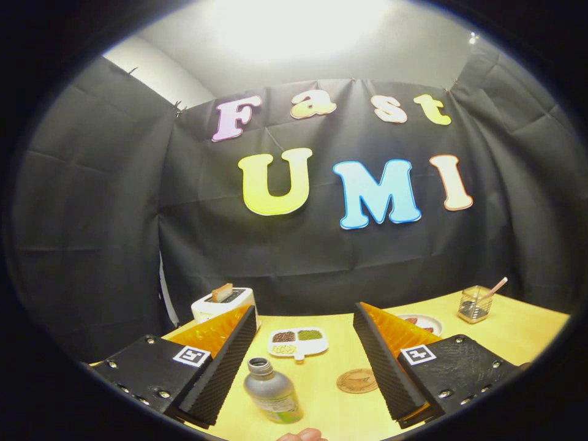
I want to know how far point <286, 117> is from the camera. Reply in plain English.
It's about 844 mm away.
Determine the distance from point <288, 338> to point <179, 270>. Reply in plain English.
Roughly 632 mm.
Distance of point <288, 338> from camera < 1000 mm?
yep
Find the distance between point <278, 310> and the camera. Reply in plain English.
Around 724 mm.
